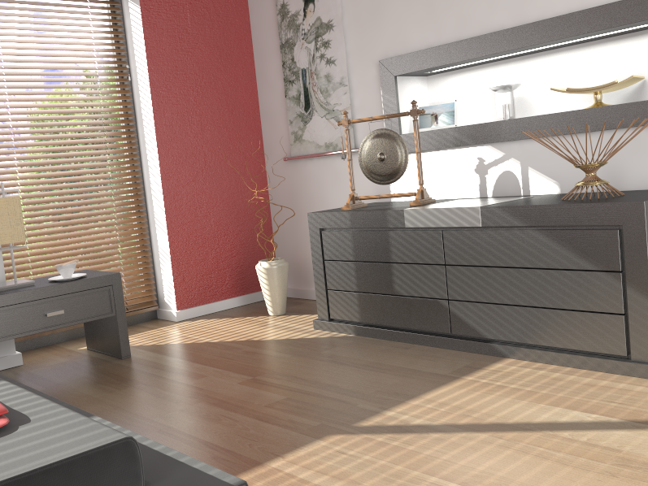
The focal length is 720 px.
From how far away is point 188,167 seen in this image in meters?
4.37

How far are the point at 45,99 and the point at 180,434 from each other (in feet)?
7.77

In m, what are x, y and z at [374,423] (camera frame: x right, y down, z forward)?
(0.16, 0.58, 2.33)

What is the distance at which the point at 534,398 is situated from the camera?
7.92 feet

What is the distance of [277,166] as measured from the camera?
185 inches

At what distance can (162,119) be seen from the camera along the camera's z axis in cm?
424

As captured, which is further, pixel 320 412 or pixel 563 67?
pixel 563 67

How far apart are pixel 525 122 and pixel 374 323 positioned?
116 centimetres

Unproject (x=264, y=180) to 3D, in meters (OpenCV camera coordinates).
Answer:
(-0.39, -0.41, 4.77)

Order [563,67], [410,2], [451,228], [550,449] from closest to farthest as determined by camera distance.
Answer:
[550,449]
[451,228]
[563,67]
[410,2]

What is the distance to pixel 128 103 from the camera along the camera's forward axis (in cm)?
429

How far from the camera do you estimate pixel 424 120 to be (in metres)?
3.86

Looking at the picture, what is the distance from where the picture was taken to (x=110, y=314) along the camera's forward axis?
345 cm

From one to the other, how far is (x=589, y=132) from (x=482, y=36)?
75cm

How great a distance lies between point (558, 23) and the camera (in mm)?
3134

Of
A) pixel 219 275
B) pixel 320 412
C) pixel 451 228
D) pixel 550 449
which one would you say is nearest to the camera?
pixel 550 449

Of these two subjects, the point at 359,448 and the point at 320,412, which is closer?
the point at 359,448

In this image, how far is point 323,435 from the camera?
2262mm

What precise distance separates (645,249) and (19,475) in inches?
80.2

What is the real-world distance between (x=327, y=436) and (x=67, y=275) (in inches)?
69.3

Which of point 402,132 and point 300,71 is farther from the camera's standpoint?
point 300,71

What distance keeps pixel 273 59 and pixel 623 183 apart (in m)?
2.36

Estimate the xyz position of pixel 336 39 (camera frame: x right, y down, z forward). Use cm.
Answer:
(7, -116, 411)
